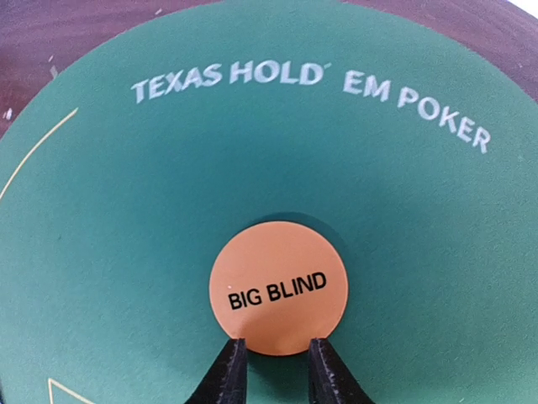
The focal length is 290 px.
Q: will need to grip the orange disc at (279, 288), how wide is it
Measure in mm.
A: 47 millimetres
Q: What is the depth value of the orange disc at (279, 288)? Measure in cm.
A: 9.2 centimetres
